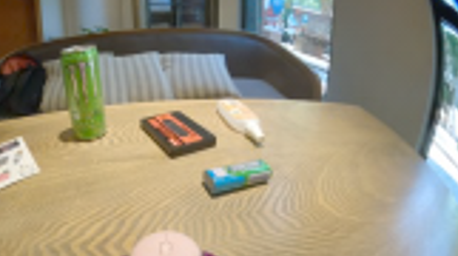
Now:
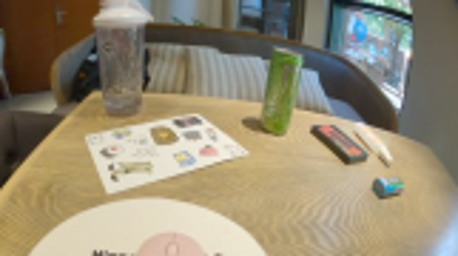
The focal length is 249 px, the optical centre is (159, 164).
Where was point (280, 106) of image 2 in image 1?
[82, 110]
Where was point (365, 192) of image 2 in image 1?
[187, 191]
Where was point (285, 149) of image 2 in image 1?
[88, 156]
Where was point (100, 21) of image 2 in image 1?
out of view
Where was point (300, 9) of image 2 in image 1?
out of view
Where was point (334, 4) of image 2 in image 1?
out of view
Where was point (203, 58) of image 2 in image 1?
[92, 66]
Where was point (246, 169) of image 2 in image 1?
[26, 189]
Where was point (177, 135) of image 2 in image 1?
out of view
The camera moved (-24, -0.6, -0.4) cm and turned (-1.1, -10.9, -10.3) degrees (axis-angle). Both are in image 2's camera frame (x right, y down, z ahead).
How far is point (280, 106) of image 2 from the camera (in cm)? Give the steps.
In image 1: (82, 110)
Lens distortion: too large to triangulate
Depth ~ 38.7 cm
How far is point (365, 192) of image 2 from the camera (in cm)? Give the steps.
In image 1: (187, 191)
Lens distortion: too large to triangulate
Depth ~ 28.2 cm
